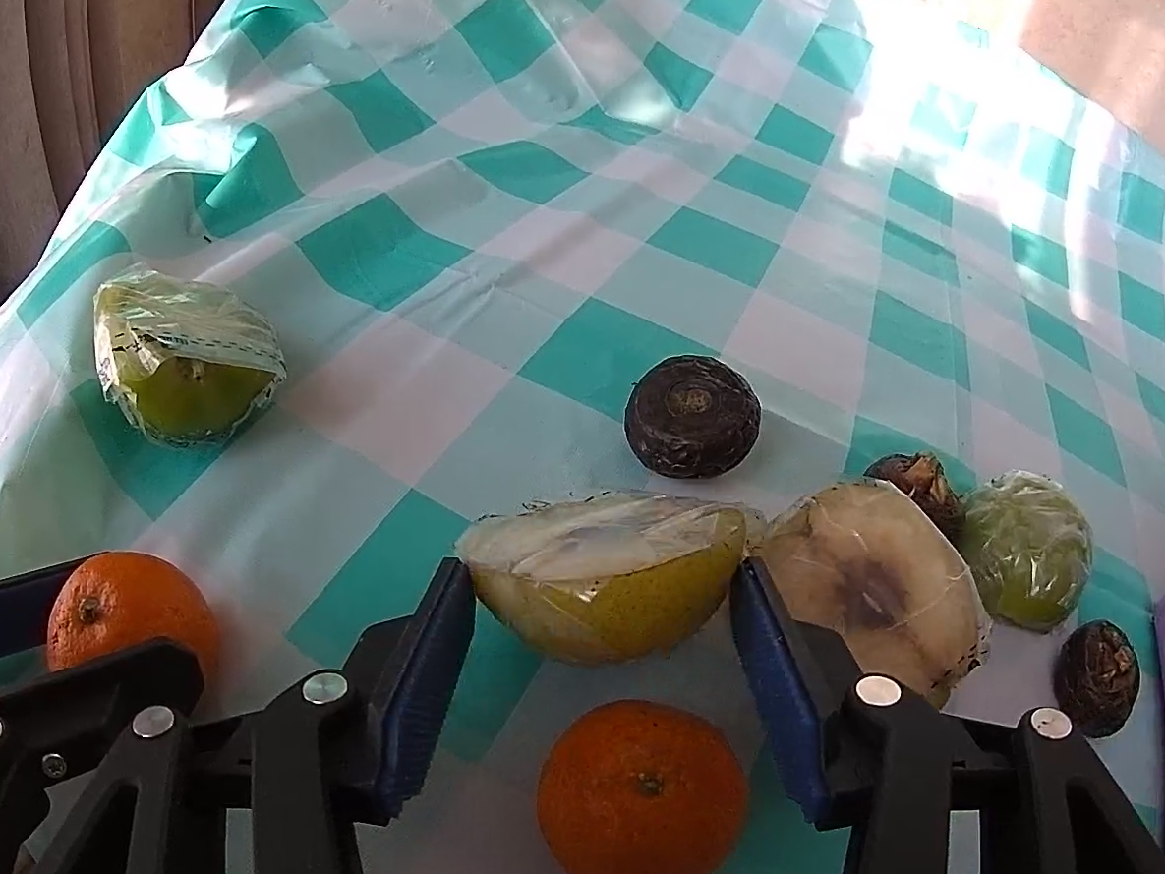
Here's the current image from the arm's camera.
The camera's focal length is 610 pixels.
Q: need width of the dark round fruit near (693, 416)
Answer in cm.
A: Maybe 4 centimeters.
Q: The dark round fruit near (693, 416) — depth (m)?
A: The dark round fruit near (693, 416) sits about 0.17 meters away.
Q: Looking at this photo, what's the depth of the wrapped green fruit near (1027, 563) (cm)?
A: Maybe 15 centimeters.
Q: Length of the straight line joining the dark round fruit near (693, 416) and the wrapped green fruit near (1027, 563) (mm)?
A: Close to 115 millimeters.
